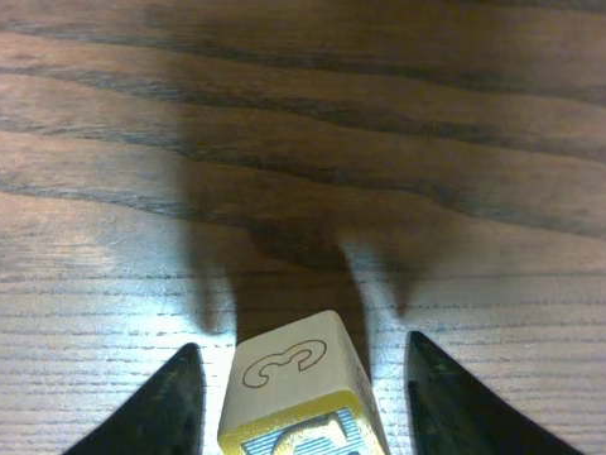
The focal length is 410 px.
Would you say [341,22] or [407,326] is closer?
[341,22]

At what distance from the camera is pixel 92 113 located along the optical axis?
0.090 meters

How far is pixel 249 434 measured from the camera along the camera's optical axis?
79 mm

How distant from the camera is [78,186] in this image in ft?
0.310

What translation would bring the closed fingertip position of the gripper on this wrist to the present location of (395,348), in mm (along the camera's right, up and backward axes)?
(27, 2, -14)

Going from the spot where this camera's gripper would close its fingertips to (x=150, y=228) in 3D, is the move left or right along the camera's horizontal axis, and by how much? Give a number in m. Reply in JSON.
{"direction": "left", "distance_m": 0.034}

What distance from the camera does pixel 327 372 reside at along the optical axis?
0.085 metres

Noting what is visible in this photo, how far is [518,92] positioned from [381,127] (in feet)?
0.101

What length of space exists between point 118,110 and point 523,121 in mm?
91

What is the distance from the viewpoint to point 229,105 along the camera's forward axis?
0.296 feet

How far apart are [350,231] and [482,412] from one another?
49 millimetres

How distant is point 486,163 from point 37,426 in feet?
0.457

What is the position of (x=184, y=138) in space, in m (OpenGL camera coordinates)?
(-0.027, 0.020, -0.092)

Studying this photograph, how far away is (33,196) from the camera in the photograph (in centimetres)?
9.5

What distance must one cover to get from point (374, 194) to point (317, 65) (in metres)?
0.032

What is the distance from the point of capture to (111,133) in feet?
0.299

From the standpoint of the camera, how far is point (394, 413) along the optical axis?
11.6 centimetres

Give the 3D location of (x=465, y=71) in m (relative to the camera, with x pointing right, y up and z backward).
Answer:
(0.035, 0.034, -0.090)

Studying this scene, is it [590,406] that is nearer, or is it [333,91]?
[333,91]

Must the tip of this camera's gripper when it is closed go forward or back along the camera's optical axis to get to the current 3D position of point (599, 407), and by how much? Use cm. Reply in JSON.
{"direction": "forward", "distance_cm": 2.2}

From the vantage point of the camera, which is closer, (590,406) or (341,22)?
(341,22)

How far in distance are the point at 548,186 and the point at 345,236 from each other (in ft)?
0.162

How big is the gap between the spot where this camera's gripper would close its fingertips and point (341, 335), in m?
0.015

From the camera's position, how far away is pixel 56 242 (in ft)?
0.323

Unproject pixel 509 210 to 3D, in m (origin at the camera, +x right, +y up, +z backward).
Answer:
(0.049, 0.004, -0.099)
